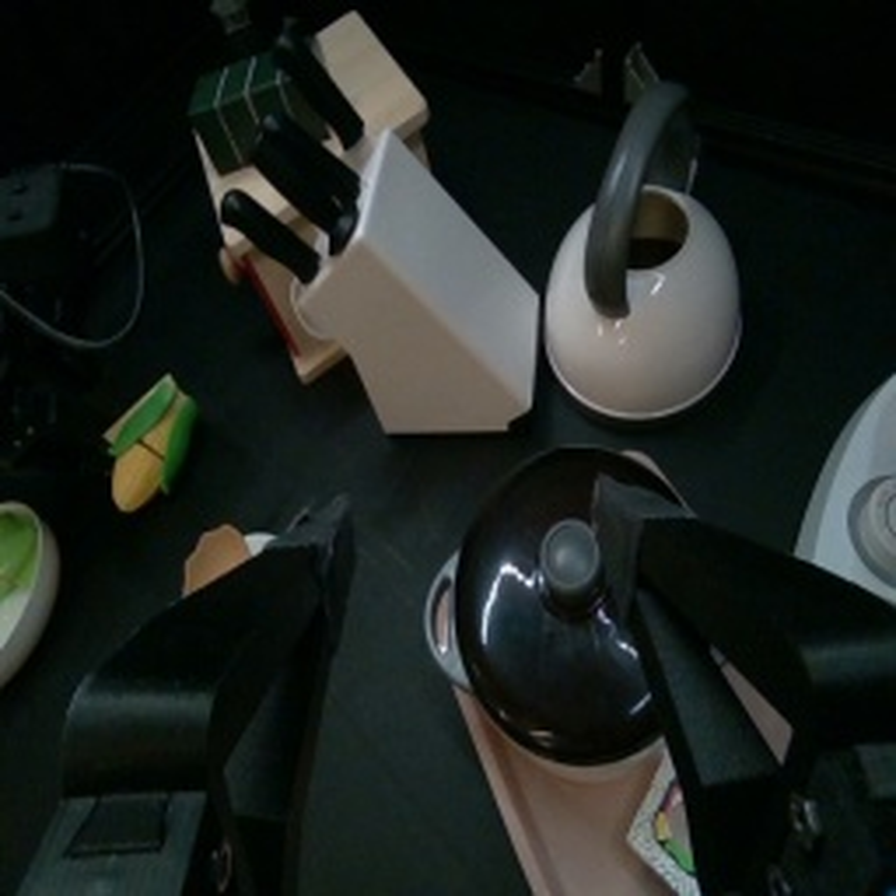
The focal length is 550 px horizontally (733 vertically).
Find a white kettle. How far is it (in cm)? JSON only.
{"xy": [642, 306], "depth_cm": 30.1}
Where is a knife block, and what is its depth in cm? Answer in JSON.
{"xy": [439, 330], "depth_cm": 31.4}
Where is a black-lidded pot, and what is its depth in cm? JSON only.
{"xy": [523, 621], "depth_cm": 23.6}
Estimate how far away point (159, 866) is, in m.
0.065
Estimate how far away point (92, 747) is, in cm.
6.9
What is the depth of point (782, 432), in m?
0.310
